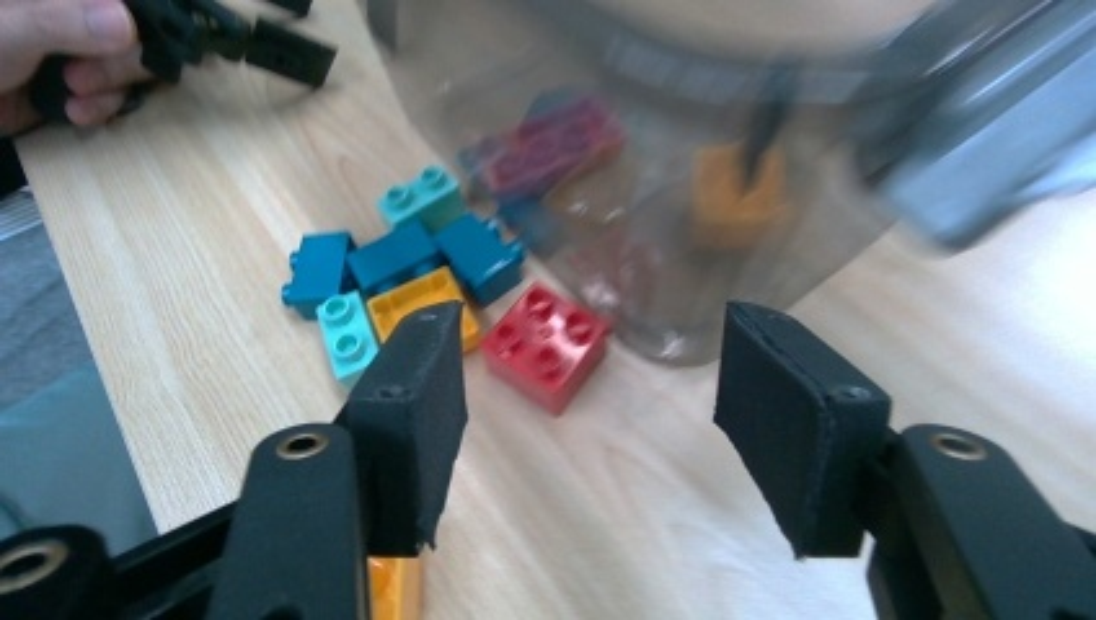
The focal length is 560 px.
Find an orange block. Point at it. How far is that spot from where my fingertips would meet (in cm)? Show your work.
Where the fingertips would meet: pixel (591, 342), depth ≈ 11.2 cm
Orange block: pixel (735, 213), depth ≈ 11.0 cm
Forward = object depth - fingertip depth = 11.0 - 11.2 = -0.2 cm
Right of the fingertips ≈ 2.8 cm
Down from the fingertips ≈ -2.5 cm
Total distance = √(forward² + right² + down²) = √((-0.2)² + 2.8² + (-2.5)²) = 3.8 cm
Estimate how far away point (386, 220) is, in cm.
22.4
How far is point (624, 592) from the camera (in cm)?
16.0
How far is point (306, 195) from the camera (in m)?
0.257
